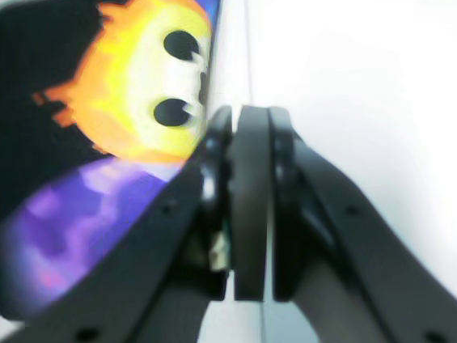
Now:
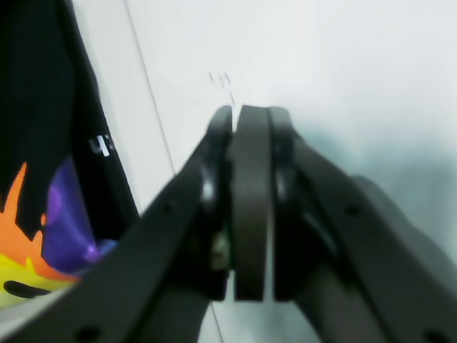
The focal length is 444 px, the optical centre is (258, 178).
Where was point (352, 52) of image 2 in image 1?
[446, 236]
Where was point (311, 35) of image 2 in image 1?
[413, 209]
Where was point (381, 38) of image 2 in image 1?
out of view
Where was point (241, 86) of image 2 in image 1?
hidden
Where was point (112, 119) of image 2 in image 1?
hidden
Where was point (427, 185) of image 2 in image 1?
out of view
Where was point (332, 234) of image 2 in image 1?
on the gripper
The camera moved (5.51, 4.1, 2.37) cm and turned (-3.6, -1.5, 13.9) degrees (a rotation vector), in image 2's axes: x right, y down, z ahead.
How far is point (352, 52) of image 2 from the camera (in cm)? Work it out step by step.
Same point in image 1: (446, 236)
Lens distortion: small
With the camera's turn undone = (446, 236) rotated by (3.6, 1.5, -13.9) degrees = (464, 160)
Shift in x = 464 - 352 = 112 px
Pixels from centre = 464 - 258 = 206 px
Depth = (focal length · move right - pixels from centre · move ahead) / shift = (444 · 5.51 - 206 · 2.37) / 112 = (2446.44 - 488.22) / 112 = 1958.22 / 112 = 17.5 cm
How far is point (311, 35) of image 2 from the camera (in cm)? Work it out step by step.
Same point in image 1: (413, 209)
Lens distortion: small
With the camera's turn undone = (413, 209) rotated by (3.6, 1.5, -13.9) degrees = (426, 142)
Shift in x = 426 - 311 = 115 px
Pixels from centre = 426 - 258 = 168 px
Depth = (focal length · move right - pixels from centre · move ahead) / shift = (444 · 5.51 - 168 · 2.37) / 115 = (2446.44 - 398.16) / 115 = 2048.28 / 115 = 17.8 cm
